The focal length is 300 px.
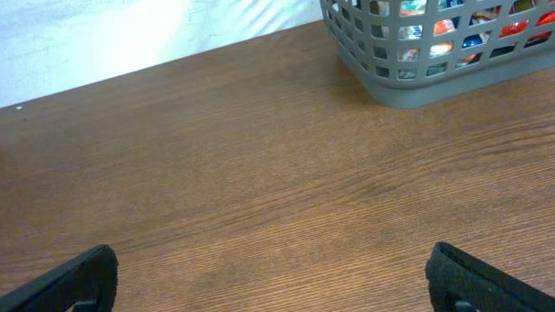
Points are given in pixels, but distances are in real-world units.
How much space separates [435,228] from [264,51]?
1.325 ft

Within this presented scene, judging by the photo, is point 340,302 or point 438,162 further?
point 438,162

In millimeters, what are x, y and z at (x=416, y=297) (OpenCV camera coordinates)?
(96, 98, 203)

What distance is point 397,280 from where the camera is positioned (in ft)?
0.700

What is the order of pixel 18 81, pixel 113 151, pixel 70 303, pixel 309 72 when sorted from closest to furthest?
pixel 70 303
pixel 113 151
pixel 309 72
pixel 18 81

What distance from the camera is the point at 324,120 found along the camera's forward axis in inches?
14.07

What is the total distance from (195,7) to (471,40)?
1.452 ft

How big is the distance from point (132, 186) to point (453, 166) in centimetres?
33.9

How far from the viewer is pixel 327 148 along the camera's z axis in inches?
12.73

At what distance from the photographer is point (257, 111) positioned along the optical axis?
1.309ft

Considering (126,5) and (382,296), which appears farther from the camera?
(126,5)

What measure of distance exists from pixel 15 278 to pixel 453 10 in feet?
1.541

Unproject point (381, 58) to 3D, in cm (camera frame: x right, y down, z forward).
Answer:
(10.6, -10.0, 30.1)

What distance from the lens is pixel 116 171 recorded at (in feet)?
1.221

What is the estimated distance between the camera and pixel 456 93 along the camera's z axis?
1.097 ft

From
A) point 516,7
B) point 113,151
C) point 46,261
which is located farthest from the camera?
point 113,151

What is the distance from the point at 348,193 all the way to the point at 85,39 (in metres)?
0.543

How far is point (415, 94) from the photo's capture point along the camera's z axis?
324 mm

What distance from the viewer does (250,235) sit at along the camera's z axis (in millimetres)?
266

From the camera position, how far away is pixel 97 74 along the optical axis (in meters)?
0.581

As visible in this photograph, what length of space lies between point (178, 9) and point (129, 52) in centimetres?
12.7

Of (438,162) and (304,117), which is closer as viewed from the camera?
(438,162)

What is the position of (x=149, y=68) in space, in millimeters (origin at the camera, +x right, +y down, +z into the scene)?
(-248, -169, 578)
